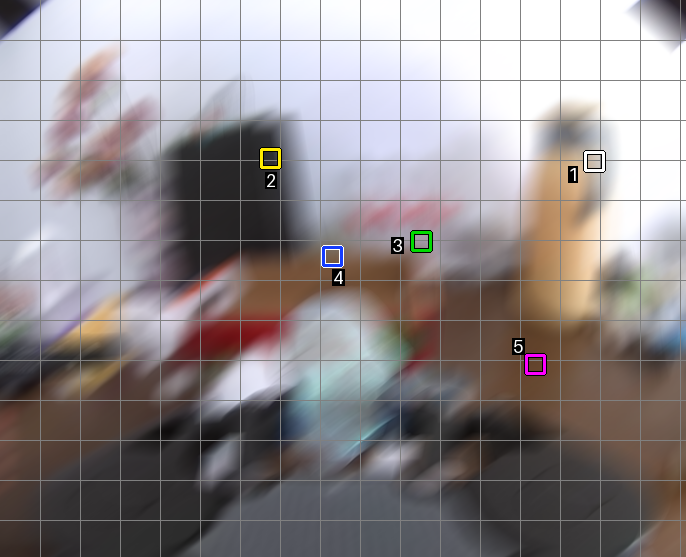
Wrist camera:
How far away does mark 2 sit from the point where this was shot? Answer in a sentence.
Mark 2 sits about 49.0 cm away.
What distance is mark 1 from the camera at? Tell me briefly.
Looks like 25.7 cm.
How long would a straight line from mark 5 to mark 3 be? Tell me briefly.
Approximately 31.6 cm.
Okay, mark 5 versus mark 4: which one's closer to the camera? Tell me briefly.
Mark 5.
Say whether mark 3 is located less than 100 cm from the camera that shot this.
yes
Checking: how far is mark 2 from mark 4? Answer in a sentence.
They're about 20.2 cm apart.
